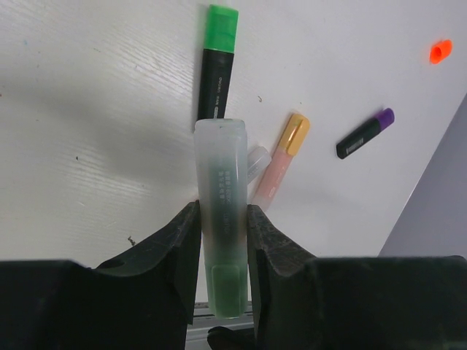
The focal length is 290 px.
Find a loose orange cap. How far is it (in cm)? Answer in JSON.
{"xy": [440, 51], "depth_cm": 42.1}
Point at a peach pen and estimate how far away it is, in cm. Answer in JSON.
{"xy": [271, 179], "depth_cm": 31.7}
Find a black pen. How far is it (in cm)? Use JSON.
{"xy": [217, 80], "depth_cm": 23.5}
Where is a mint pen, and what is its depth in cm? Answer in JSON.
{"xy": [221, 160], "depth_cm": 12.6}
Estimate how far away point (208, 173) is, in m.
0.129
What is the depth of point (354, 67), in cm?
34.2
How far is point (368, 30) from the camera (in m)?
0.332
